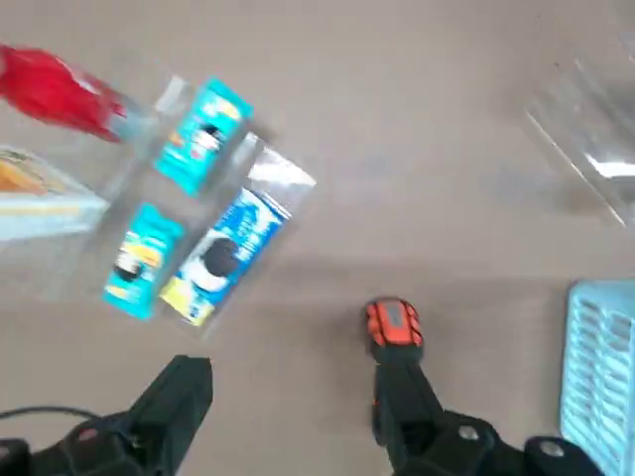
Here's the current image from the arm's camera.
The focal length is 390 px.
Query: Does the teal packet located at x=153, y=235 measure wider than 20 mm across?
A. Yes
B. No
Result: A
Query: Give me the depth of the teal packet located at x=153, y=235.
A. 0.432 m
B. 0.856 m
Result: A
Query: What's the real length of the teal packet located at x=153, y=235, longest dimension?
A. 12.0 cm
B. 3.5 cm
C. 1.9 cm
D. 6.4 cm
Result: A
